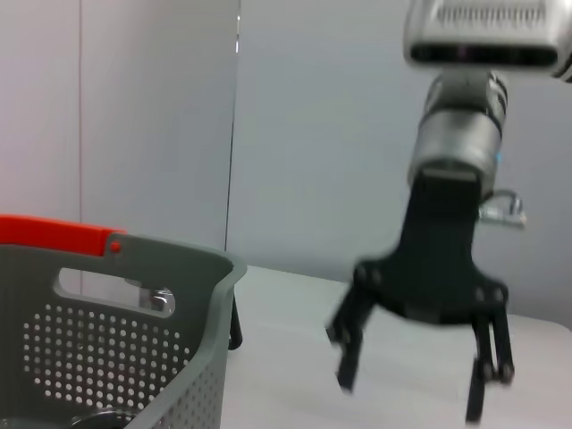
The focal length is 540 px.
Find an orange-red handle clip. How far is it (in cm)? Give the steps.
Location: (58, 233)
Edges: (59, 250), (62, 221)
Size in the image = sqrt((62 - 59)^2 + (250 - 221)^2) = 29 px
True size ≈ 2.4 cm
Depth = focal length * true size / size in the image = 540 * 2.4 / 29 = 44.7 cm
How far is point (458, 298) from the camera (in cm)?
35.3
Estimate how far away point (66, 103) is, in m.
0.569
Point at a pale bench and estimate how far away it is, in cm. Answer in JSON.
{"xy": [286, 358], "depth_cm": 64.1}
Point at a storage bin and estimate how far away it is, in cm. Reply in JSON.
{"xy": [135, 358], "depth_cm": 45.0}
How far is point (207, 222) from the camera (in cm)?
93.9
